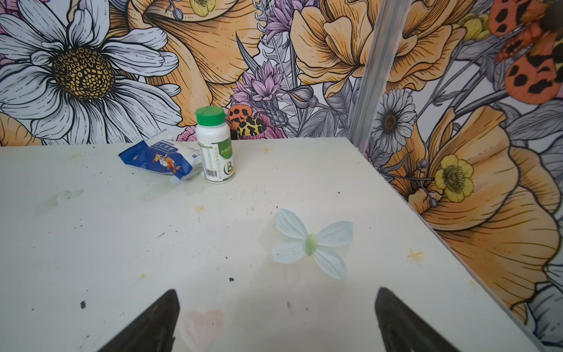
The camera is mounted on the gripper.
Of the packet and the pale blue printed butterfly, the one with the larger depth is the packet.
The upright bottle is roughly 46 millimeters across.
